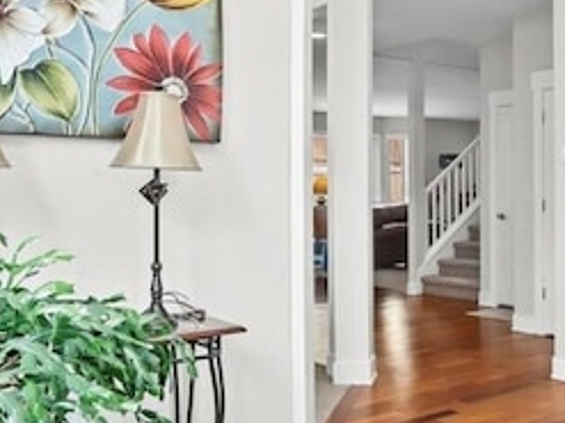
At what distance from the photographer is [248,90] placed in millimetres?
2896

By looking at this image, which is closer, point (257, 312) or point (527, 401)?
point (257, 312)

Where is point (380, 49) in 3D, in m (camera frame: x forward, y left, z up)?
(7.96, -1.06, 1.74)

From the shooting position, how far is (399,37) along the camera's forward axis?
23.7 ft

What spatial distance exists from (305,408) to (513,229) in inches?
156

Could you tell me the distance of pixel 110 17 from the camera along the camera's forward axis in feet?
8.54

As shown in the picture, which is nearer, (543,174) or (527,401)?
(527,401)

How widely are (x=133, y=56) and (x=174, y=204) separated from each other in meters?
0.52

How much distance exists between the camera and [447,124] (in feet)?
52.5

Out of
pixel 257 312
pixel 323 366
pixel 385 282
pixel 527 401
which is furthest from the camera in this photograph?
pixel 385 282

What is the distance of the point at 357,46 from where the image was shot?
4667 millimetres

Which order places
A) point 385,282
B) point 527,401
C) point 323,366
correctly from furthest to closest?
1. point 385,282
2. point 323,366
3. point 527,401

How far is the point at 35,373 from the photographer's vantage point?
4.30 ft

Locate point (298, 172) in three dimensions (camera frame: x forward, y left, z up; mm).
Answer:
(2995, -74, 154)

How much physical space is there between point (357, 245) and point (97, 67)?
8.28 feet

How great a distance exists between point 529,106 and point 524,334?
1889 millimetres

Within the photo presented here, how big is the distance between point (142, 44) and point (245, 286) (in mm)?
938

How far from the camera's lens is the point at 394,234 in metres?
10.9

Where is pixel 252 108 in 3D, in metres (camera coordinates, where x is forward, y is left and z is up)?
(2.91, 0.10, 0.39)

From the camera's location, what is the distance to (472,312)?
696cm

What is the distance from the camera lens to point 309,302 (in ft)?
10.2

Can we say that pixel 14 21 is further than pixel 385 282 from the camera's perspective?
No
